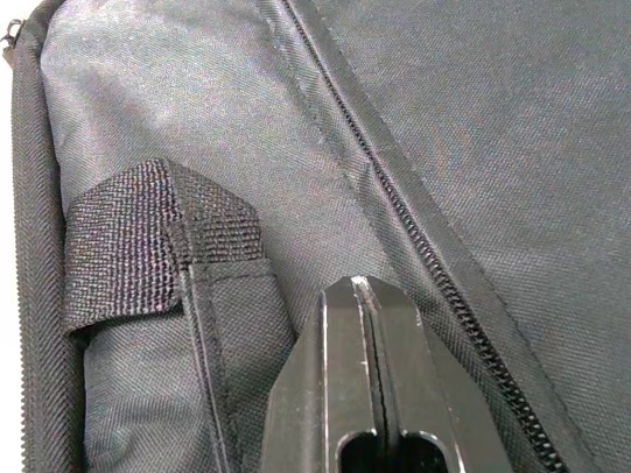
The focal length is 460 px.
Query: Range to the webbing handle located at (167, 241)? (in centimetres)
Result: 9.9
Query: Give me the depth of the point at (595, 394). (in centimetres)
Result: 8.2
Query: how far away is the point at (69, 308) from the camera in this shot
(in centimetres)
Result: 10.2
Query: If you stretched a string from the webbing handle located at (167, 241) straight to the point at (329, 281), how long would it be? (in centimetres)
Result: 3.6
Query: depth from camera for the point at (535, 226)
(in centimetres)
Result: 9.8
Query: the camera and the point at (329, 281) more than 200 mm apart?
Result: No.
